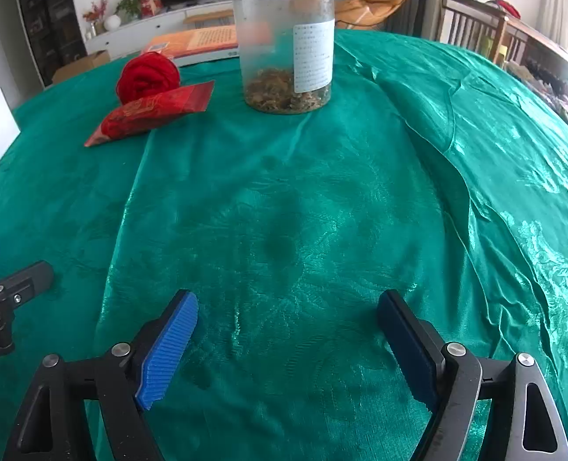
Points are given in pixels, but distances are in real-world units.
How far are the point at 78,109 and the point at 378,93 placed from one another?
380 millimetres

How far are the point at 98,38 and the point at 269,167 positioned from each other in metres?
3.091

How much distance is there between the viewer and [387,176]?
163mm

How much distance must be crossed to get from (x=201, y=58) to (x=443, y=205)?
33.2cm

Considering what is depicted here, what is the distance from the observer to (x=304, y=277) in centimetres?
12.4

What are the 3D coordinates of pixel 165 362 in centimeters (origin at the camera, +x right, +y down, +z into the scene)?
(-3.9, 4.4, 7.6)

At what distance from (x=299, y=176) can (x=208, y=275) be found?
0.266 feet

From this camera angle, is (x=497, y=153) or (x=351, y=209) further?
(x=497, y=153)

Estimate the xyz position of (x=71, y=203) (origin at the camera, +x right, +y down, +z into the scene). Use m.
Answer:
(-0.161, -0.019, 0.159)

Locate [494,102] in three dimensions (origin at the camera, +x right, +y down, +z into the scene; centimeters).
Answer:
(28.5, -17.0, 25.3)

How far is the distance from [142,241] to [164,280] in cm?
3.1

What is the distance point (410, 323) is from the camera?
0.084 metres

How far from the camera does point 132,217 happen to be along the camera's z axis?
14.9 centimetres

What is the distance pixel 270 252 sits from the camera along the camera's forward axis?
0.132 m

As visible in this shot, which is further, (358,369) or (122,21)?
(122,21)

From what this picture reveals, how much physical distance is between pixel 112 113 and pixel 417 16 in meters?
2.518

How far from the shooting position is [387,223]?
0.141 metres

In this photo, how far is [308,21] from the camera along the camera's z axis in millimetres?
149

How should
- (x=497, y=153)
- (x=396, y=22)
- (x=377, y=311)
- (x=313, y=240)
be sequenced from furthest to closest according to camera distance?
(x=396, y=22) > (x=497, y=153) > (x=313, y=240) > (x=377, y=311)

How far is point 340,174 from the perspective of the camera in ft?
0.539

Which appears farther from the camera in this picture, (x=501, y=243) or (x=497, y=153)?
(x=497, y=153)

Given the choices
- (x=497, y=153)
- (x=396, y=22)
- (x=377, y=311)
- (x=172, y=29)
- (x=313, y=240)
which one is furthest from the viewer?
(x=172, y=29)

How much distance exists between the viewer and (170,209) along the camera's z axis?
0.152 m
